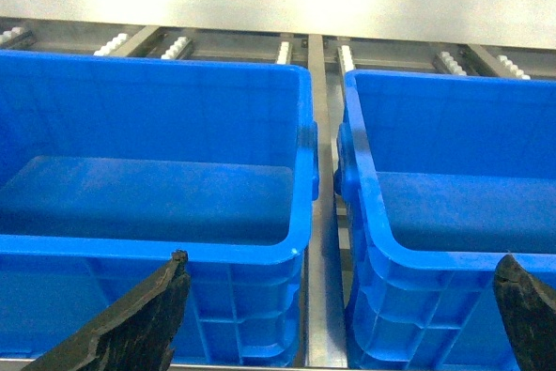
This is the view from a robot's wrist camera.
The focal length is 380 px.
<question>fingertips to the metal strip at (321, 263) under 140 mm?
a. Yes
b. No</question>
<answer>b. No</answer>
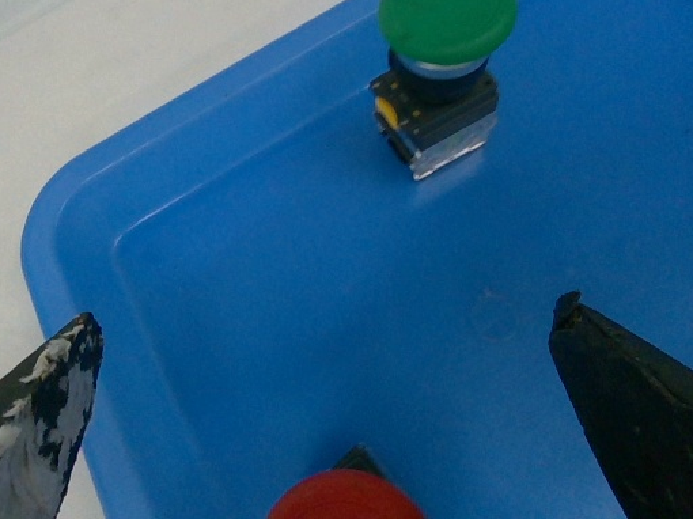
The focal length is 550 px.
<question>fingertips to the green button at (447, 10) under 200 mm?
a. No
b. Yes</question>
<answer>b. Yes</answer>
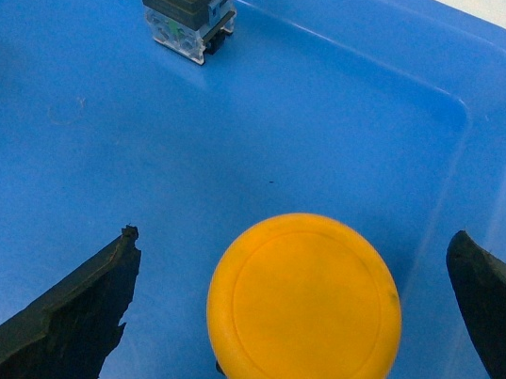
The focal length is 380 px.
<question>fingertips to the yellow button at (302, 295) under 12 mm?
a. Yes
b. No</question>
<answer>b. No</answer>
